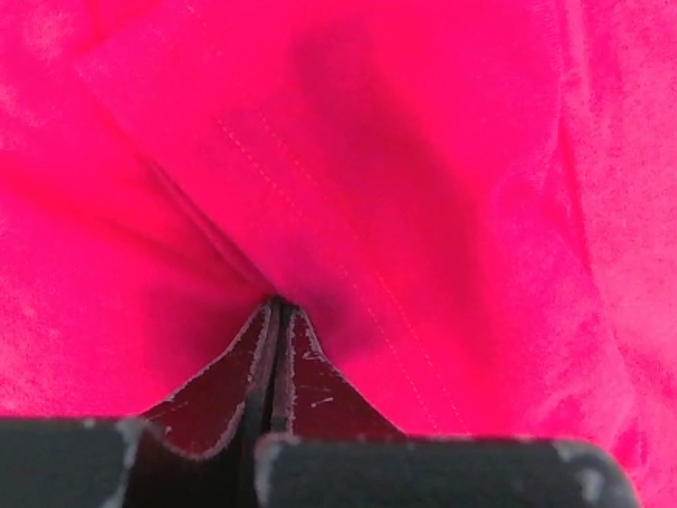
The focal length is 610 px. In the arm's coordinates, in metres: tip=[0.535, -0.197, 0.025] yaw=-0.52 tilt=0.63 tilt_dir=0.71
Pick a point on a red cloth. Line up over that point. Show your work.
Red cloth: pixel (476, 113)
Spot straight below the gripper: (283, 317)
Offset right in the image ~ 0.041 m
Offset up in the image ~ 0.050 m
Image right, in the arm's axes = (cos(yaw), sin(yaw)) = (cos(-0.52), sin(-0.52)) = (0.868, -0.497)
Image up, in the arm's axes = (-sin(yaw), cos(yaw)) = (0.497, 0.868)
Move = offset right * image right + offset up * image up = 0.041 * (0.868, -0.497) + 0.050 * (0.497, 0.868) = (0.060, 0.023) m
Goal = tip + move = (0.535, -0.197) + (0.060, 0.023) = (0.595, -0.174) m
Length of the move = sqrt(0.060**2 + 0.023**2) = 0.064 m
Already lined up (within 0.02 m)? 0.064 >= 0.02, so no
